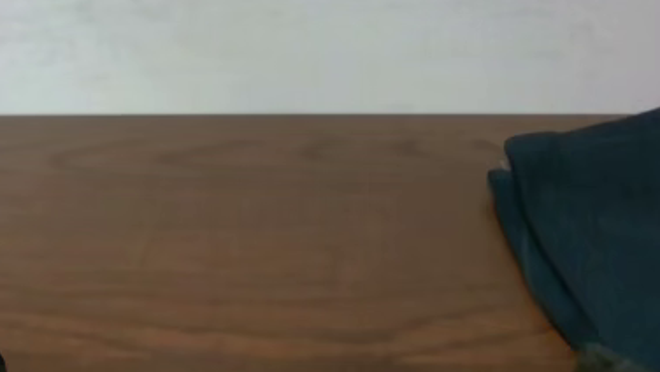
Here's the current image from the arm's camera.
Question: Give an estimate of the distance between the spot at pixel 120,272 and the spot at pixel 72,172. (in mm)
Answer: 164 millimeters.

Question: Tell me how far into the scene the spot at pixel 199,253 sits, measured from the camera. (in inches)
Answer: 15.7 inches.

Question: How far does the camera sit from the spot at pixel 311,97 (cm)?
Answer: 58.2 centimeters.

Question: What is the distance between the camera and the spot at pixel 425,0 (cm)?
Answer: 53.5 centimeters.

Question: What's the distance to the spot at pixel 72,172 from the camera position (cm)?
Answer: 49.3 centimeters.

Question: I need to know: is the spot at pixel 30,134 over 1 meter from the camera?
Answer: Nope.

